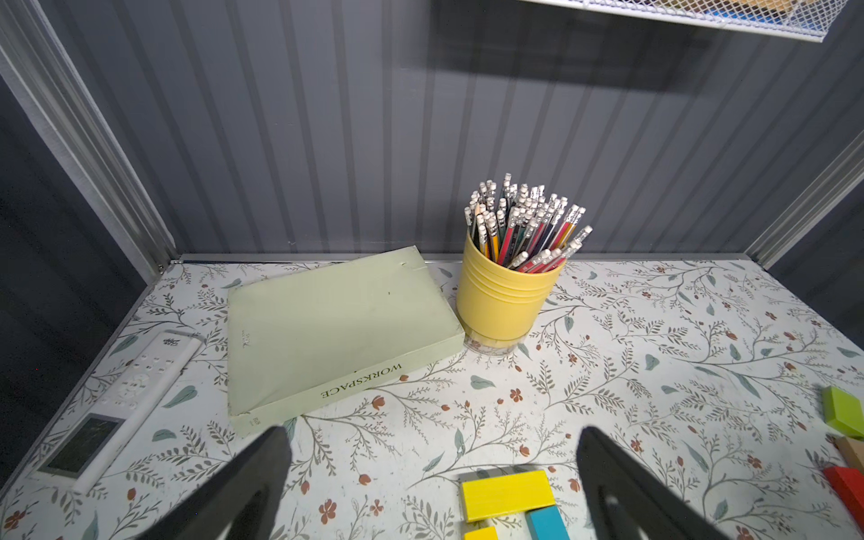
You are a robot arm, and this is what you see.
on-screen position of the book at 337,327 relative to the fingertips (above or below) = above
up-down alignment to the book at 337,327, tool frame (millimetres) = down by 146
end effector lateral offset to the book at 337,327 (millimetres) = left by 118
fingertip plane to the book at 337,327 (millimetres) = 246
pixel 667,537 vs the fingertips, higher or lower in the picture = lower
